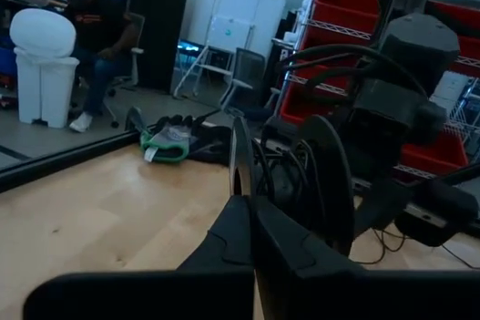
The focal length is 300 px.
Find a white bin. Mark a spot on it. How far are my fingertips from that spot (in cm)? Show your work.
Where the fingertips would meet: pixel (253, 209), depth ≈ 11.0 cm
White bin: pixel (45, 64), depth ≈ 232.7 cm
Ahead = object depth - fingertip depth = 232.7 - 11.0 = 221.7 cm
Right of the fingertips ≈ -145.1 cm
Down from the fingertips ≈ -76.7 cm
Straight-line distance = √(ahead² + right² + down²) = √(221.7² + (-145.1)² + (-76.7)²) = 275.8 cm
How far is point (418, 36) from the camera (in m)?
0.252
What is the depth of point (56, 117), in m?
2.533
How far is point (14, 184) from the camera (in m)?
0.329
